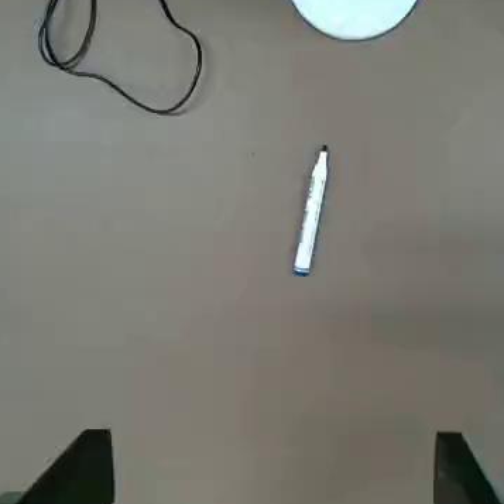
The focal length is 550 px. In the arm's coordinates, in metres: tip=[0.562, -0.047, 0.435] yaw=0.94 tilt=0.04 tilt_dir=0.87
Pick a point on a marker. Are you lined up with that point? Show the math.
Marker: pixel (309, 213)
Where the gripper would land: (290, 257)
Error right in the picture ≈ 0.020 m
Error up in the picture ≈ 0.047 m
Picture right, in the arm's axes = (cos(yaw), sin(yaw)) = (cos(0.94), sin(0.94)) = (0.590, 0.808)
Picture up, in the arm's axes = (-sin(yaw), cos(yaw)) = (-0.808, 0.590)
Move = error right × picture right + error up × picture up = 0.020 × (0.590, 0.808) + 0.047 × (-0.808, 0.590) = (-0.026, 0.044) m
Goal = tip + move = (0.562, -0.047) + (-0.026, 0.044) = (0.536, -0.003) m
Distance to move = √((-0.026)² + 0.044²) = 0.051 m
Lined up (within 0.02 m)? 0.051 ≥ 0.02, so no
